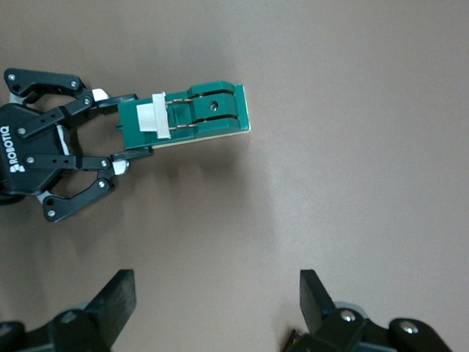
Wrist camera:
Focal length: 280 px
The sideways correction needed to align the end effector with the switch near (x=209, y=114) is 0.011 m left.
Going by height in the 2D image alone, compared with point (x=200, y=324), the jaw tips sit higher.
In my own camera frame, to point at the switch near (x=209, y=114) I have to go up.
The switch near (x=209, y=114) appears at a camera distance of 0.245 m.
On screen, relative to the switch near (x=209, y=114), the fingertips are lower.
